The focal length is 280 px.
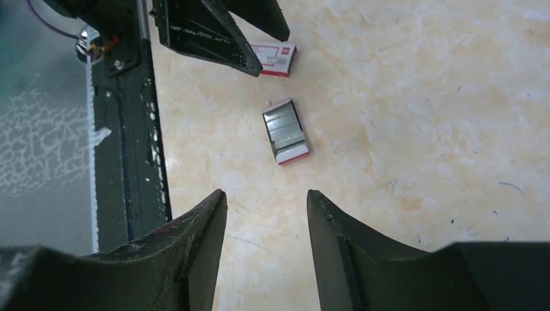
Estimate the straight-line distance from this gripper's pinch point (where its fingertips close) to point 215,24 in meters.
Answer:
0.150

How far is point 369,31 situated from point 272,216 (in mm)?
244

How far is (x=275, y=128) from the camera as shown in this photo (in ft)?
1.093

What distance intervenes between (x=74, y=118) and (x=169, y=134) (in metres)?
0.200

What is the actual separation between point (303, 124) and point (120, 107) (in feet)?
0.980

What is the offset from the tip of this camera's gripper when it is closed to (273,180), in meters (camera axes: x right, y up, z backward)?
(0.002, -0.006, -0.178)

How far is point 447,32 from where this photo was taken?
297 millimetres

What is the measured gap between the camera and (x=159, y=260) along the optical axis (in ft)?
0.205

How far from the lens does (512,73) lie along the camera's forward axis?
26.8cm

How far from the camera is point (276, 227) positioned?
0.314m

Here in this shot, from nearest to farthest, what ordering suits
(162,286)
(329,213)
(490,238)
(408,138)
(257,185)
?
(162,286) < (329,213) < (490,238) < (408,138) < (257,185)

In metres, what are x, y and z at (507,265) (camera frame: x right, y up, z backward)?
(0.028, -0.013, -0.033)

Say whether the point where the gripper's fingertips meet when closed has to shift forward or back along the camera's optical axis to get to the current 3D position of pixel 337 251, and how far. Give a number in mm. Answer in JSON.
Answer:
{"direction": "back", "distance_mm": 66}

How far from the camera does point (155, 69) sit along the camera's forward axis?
43.6 centimetres

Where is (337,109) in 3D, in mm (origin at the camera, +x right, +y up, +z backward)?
(71, 55, -320)

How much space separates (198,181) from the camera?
1.189 feet

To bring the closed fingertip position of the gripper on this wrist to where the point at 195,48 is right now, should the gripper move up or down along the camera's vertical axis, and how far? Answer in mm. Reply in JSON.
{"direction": "up", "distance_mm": 114}

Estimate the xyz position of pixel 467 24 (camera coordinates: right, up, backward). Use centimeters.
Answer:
(20.3, 14.0, -29.2)

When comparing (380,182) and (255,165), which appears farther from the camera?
(255,165)

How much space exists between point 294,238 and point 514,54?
0.944ft

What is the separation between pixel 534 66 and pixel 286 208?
0.279m

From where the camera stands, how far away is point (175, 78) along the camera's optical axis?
417mm

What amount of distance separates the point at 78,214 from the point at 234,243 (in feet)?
0.859

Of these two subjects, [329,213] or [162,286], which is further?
[329,213]

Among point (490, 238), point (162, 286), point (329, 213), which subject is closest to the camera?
point (162, 286)

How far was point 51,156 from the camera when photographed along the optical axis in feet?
1.517
